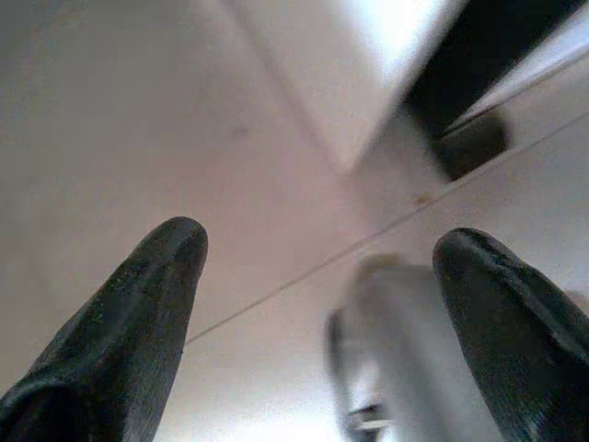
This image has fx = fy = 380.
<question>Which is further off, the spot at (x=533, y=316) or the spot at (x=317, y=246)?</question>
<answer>The spot at (x=317, y=246) is deeper.</answer>
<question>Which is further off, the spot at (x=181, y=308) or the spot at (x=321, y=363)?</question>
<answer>The spot at (x=321, y=363) is deeper.</answer>
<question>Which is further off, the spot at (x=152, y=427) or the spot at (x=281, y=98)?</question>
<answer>The spot at (x=281, y=98) is deeper.</answer>
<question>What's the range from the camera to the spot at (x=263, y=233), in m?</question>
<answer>It's 0.559 metres away.</answer>
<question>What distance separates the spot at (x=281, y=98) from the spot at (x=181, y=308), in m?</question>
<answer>I get 0.535 metres.</answer>
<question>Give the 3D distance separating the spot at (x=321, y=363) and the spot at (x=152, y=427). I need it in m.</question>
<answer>Approximately 0.503 metres.</answer>
